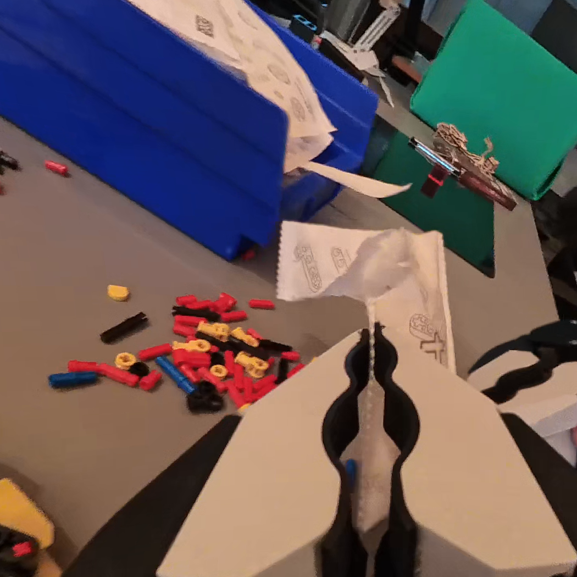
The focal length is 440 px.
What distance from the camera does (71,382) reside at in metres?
0.19

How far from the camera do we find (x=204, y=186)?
0.29 metres

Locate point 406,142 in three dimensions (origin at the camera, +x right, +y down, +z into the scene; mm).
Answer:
(239, -272, 889)

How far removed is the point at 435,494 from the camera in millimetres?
68

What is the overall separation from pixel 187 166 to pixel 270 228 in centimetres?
5.6

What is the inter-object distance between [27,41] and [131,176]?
0.245 ft

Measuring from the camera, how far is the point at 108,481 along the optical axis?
0.17 m

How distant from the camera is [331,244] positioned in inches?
6.80

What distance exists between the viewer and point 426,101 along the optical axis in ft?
3.76

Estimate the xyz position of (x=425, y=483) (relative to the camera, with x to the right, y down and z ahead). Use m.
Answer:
(0.024, 0.035, 0.071)

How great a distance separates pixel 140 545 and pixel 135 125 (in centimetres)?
26.0

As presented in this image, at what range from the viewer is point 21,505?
13.8cm

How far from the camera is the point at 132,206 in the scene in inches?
12.40

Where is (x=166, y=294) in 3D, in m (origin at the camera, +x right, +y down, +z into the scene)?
(-0.061, 0.007, 0.261)

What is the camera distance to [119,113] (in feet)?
0.95
